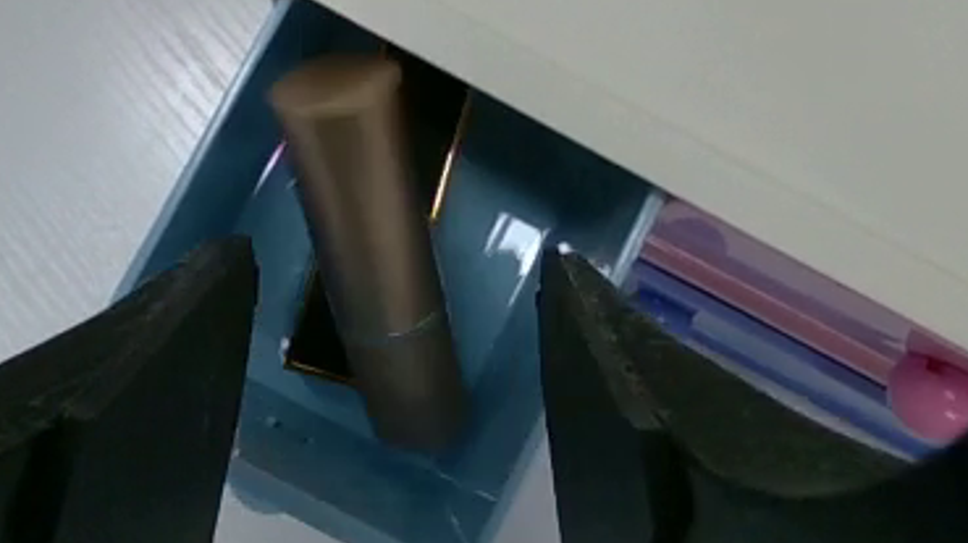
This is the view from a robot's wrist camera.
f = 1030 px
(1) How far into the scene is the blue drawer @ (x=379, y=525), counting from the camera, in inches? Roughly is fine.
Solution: 7 inches from the camera.
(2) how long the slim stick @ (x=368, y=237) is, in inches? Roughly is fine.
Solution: Approximately 3 inches.
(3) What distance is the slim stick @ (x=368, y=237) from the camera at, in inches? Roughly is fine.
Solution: Its depth is about 7 inches.
